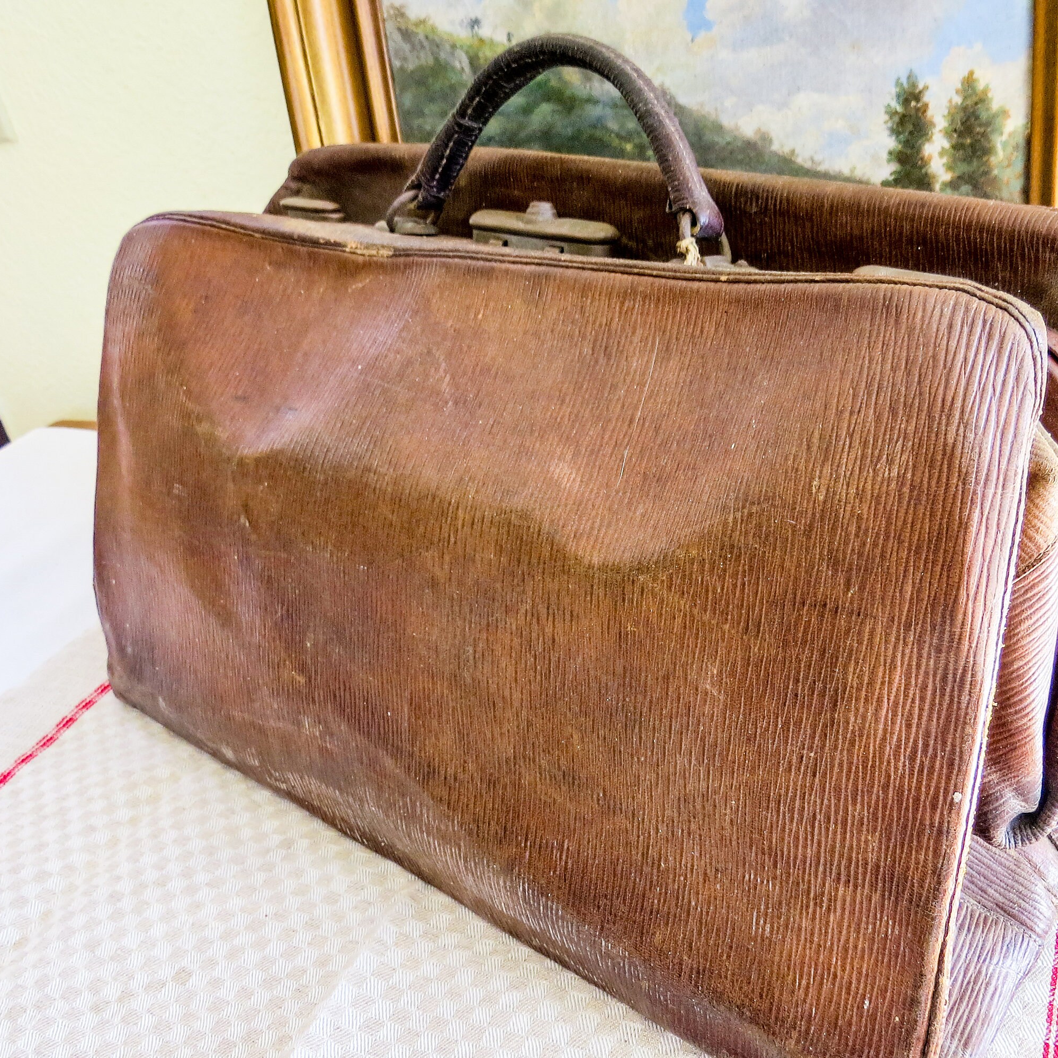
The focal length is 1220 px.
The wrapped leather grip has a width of 10.5 centimetres.
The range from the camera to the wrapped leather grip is 57.8 centimetres.
